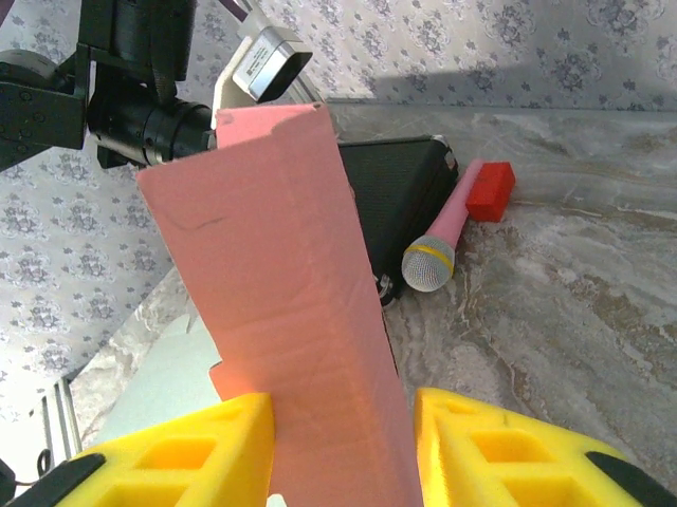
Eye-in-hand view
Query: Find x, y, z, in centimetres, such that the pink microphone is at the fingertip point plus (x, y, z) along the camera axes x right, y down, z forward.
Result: (8.4, -3.1, 30.3)
